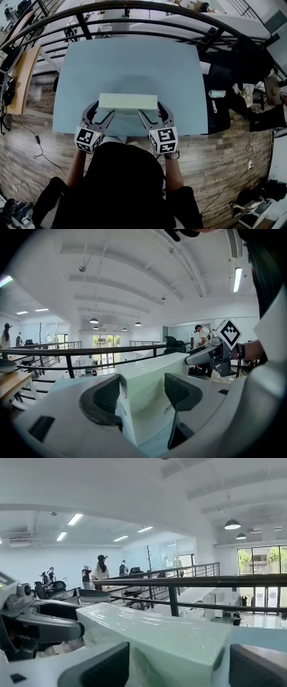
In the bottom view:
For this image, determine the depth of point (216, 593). 21.4 ft
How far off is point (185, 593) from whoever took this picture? 13.4 ft
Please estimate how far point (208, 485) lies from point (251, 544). 12.1 ft
